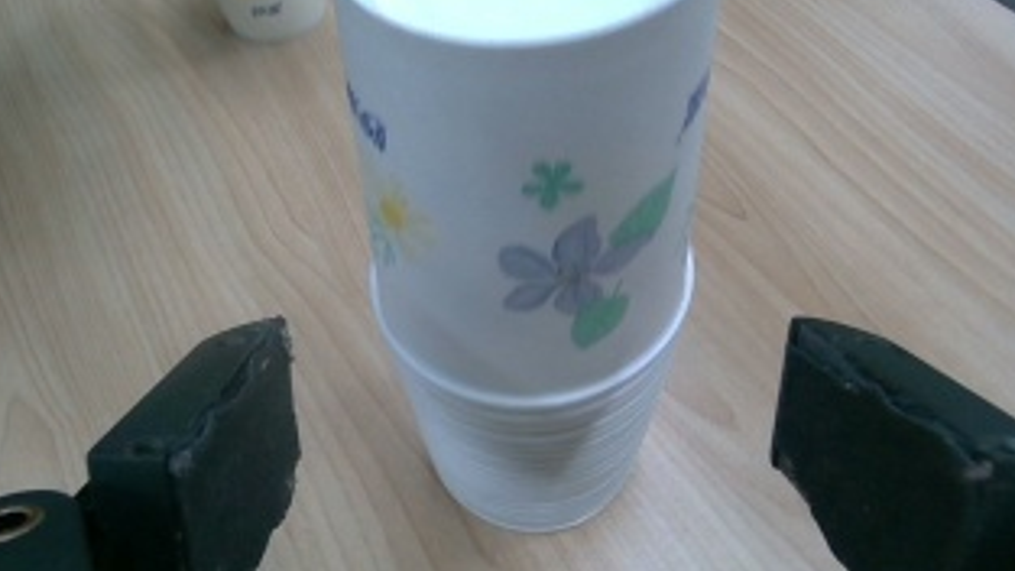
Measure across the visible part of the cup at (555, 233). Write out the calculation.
True size ~ 5.7 cm
Opposite edges: (371, 233), (689, 233)
Size in the image = 689 - 371 = 318 px
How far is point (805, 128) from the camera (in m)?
0.306
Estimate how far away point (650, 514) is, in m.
0.228
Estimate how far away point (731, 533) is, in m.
0.223
